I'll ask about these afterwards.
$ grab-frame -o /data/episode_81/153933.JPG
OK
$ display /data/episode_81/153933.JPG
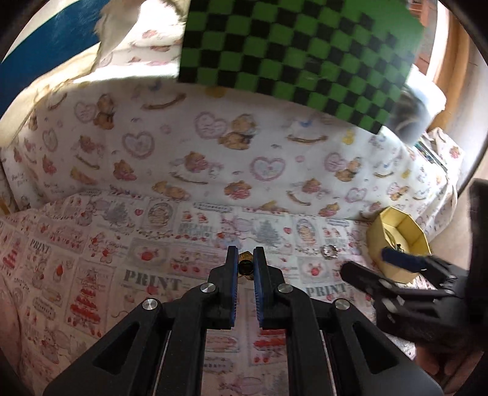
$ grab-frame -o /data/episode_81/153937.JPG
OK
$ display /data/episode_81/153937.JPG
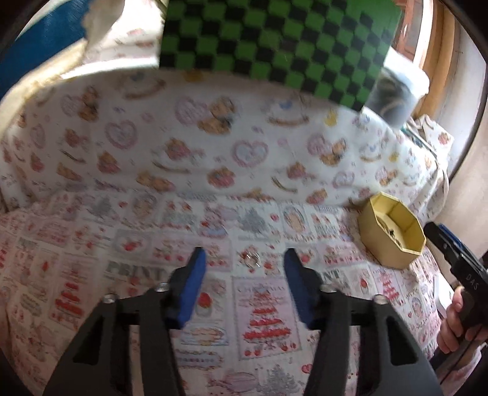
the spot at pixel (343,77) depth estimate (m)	0.11
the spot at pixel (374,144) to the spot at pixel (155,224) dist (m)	0.26
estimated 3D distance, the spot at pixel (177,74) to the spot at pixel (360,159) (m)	0.22
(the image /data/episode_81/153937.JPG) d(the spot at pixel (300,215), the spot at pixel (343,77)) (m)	0.16
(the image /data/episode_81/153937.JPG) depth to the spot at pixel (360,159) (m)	0.19
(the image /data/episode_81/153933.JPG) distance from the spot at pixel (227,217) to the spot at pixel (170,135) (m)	0.11
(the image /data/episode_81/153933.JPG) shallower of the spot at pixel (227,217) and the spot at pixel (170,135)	spot at pixel (170,135)
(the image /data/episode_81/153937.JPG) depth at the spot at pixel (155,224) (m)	0.17
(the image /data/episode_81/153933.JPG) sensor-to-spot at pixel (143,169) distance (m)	0.17
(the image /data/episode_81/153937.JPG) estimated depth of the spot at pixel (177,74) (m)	0.11
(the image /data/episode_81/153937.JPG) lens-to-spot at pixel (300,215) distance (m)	0.22
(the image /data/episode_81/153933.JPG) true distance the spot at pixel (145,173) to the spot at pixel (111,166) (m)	0.04
